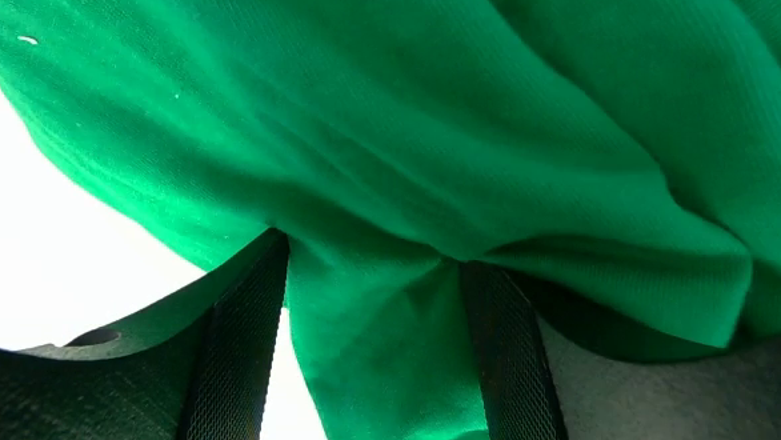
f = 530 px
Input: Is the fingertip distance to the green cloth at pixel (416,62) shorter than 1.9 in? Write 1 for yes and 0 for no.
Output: 0
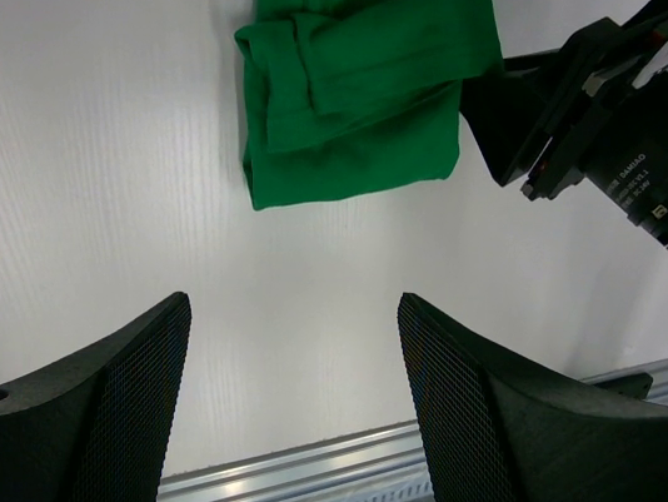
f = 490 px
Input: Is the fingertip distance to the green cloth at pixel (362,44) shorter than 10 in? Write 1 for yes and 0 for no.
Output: 1
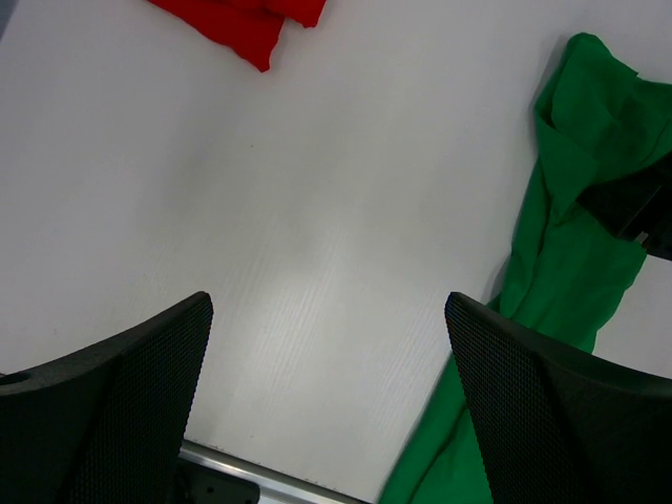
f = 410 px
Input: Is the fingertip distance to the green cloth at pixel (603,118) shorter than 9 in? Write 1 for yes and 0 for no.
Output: 0
